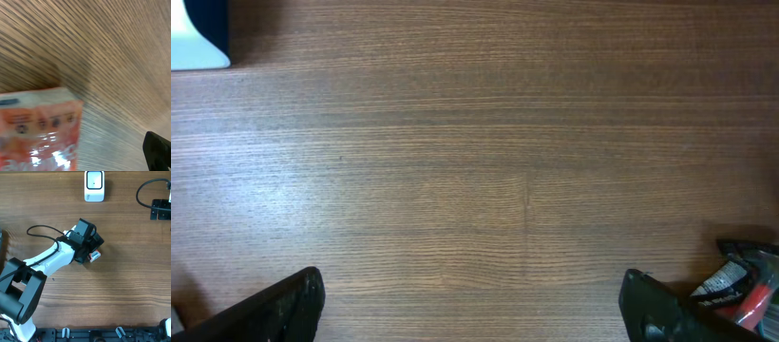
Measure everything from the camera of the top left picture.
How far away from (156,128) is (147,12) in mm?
166

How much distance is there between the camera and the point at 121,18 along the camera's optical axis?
122 mm

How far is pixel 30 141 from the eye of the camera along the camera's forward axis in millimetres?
75

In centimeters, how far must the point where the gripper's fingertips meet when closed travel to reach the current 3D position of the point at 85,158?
8.2

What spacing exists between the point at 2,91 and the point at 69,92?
0.145ft

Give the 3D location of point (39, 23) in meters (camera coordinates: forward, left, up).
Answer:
(0.087, 0.027, 0.036)

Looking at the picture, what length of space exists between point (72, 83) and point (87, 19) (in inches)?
1.82

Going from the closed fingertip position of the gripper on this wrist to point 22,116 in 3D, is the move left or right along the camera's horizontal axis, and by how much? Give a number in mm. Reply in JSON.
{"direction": "left", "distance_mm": 19}

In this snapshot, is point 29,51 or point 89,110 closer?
point 29,51

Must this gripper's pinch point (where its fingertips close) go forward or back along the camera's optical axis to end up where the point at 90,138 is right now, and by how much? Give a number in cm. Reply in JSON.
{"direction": "forward", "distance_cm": 6.0}

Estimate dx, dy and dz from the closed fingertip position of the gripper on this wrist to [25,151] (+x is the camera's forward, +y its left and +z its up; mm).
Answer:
(-20, 18, 0)

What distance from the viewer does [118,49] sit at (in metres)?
0.13

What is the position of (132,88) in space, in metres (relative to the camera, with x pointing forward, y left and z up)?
(0.164, -0.048, -0.003)

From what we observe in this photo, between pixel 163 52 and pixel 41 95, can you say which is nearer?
pixel 41 95

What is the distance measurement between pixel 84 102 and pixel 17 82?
0.195 ft

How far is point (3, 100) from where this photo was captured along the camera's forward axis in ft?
0.27

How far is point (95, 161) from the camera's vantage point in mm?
175

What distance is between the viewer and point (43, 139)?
0.08 metres

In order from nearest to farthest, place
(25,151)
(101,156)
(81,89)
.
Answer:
(25,151), (81,89), (101,156)

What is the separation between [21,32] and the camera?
0.08 metres

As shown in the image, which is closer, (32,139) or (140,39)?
(32,139)

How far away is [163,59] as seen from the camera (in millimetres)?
178

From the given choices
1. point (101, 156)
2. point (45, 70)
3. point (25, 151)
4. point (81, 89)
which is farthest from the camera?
point (101, 156)

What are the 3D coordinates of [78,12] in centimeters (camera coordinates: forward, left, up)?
(9.9, 0.5, 4.7)

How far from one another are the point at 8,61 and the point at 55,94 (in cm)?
3.4

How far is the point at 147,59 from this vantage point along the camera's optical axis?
16.0cm

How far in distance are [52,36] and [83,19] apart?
25 mm
